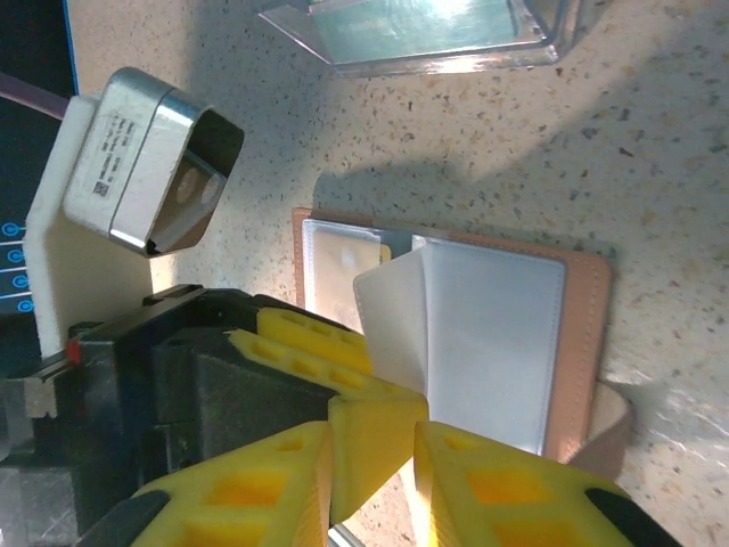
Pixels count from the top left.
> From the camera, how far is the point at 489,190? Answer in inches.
approximately 6.2 inches
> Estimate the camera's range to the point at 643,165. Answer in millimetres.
approximately 122 millimetres
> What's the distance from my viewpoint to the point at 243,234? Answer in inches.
approximately 11.7 inches
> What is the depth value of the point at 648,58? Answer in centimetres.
approximately 11.7 centimetres
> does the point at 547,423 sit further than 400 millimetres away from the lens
no
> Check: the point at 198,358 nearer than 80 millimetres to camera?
no
